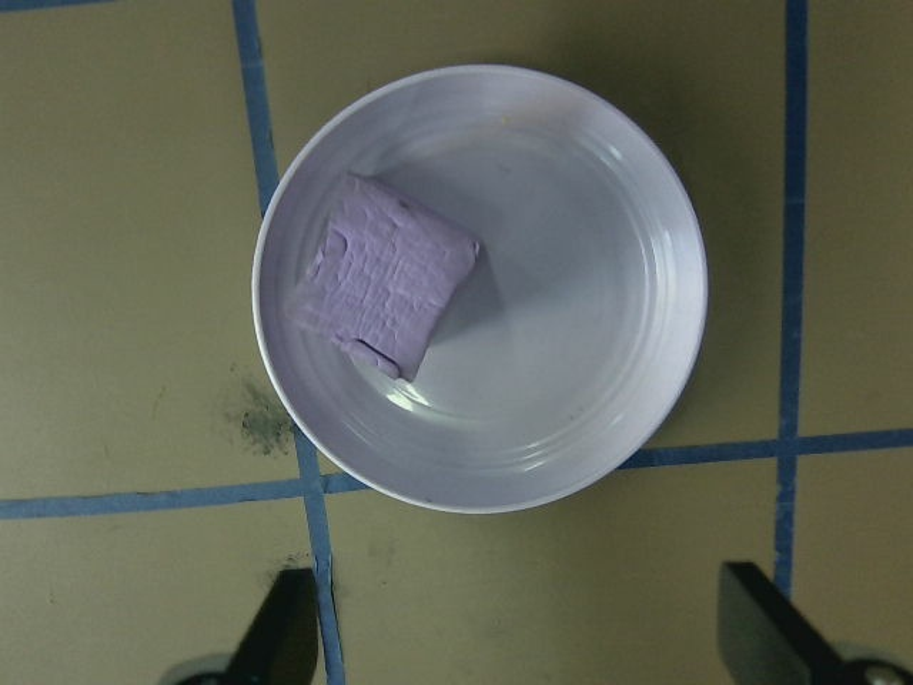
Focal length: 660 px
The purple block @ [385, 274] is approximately 0.056 m in width.
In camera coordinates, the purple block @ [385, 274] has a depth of 0.271 m.
